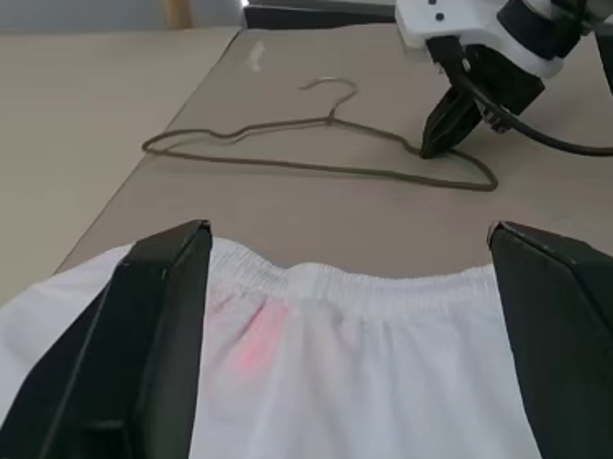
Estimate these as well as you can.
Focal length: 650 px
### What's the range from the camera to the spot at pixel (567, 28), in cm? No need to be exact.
41 cm

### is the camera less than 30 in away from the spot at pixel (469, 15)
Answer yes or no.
Yes

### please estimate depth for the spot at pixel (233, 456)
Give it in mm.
282 mm

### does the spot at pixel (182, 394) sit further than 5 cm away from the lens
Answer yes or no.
Yes

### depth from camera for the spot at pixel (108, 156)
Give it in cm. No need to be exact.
56 cm

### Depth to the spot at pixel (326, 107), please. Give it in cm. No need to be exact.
59 cm

